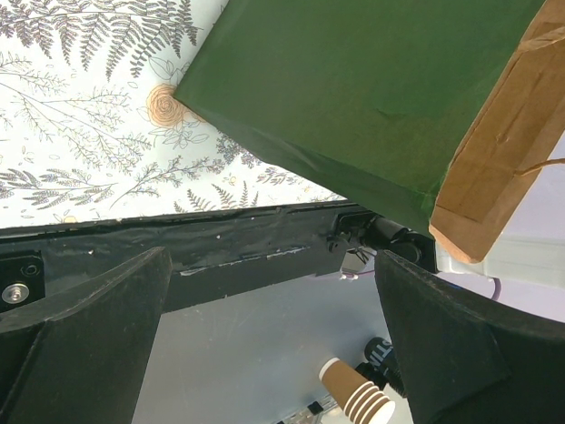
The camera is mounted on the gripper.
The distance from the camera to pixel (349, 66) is 19.4 centimeters.
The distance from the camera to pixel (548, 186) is 68.1 centimeters.
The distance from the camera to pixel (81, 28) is 26.8 centimeters.
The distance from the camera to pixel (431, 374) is 9.7 centimeters.
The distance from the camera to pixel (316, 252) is 58.7 centimeters.
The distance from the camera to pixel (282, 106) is 22.2 centimeters.
